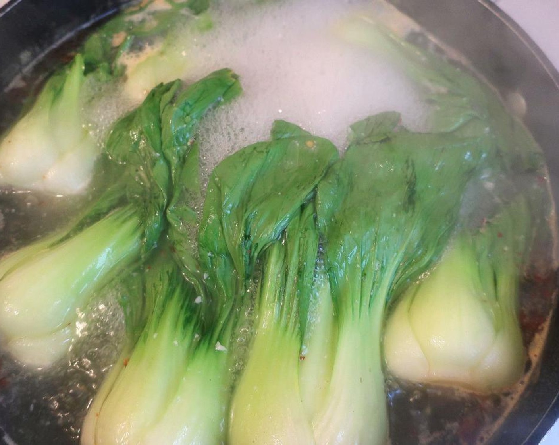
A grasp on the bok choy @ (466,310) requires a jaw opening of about 53 millimetres.
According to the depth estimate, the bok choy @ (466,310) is 259 millimetres from the camera.
